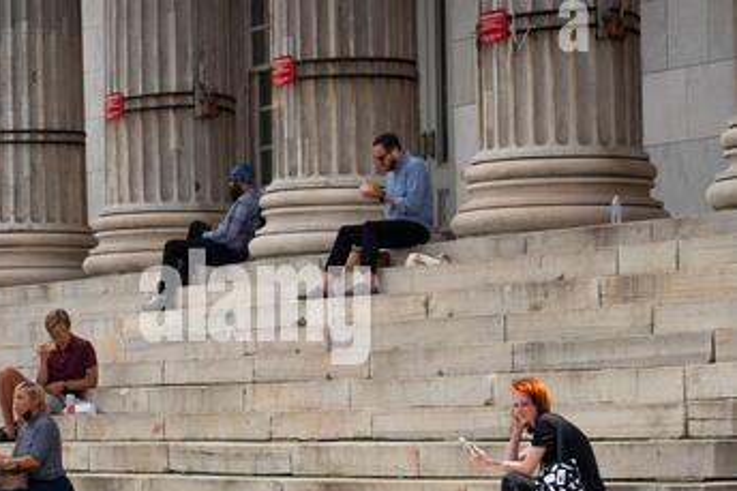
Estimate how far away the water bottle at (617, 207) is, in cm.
1930.5
